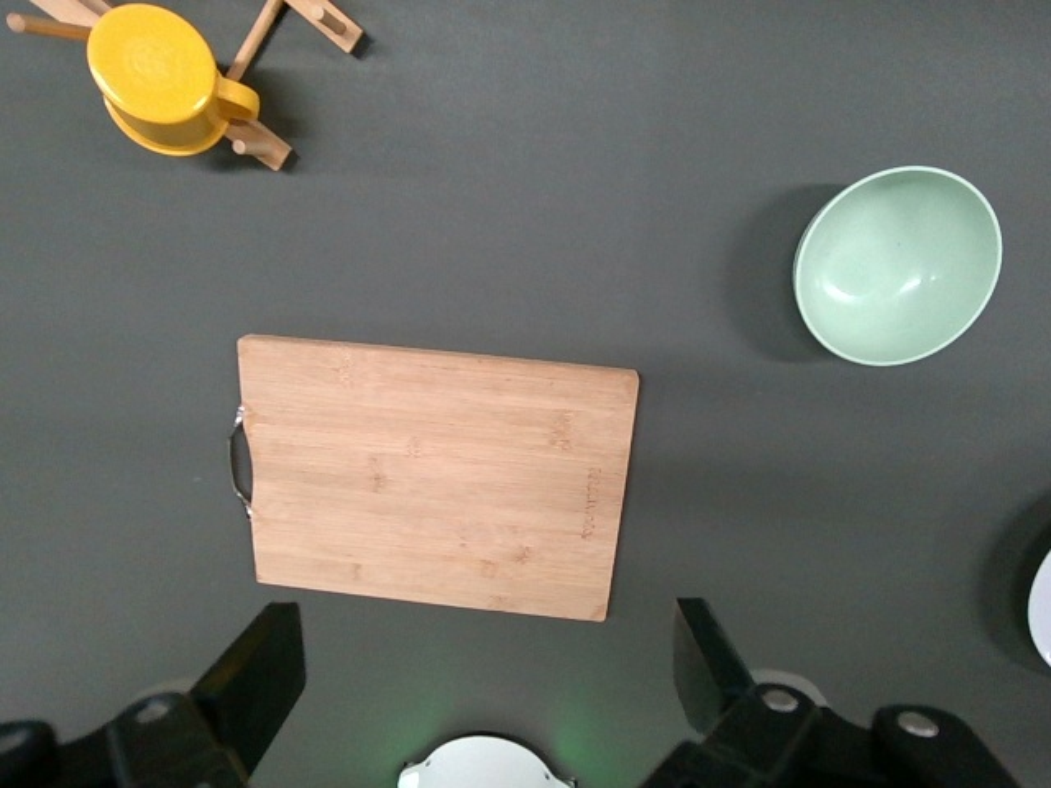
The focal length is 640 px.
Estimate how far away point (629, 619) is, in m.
0.595
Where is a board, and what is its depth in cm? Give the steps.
Pixel: (434, 476)
Edge pixels: (252, 459), (624, 497)
Size in the image = √((624 − 252)² + (497 − 459)²) = 374 px
Real size ≈ 32.6 cm
Distance from the camera = focal length × real size ÷ size in the image = 640 × 32.6 ÷ 374 = 55.8 cm
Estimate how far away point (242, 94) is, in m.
0.408
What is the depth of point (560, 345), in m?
0.516
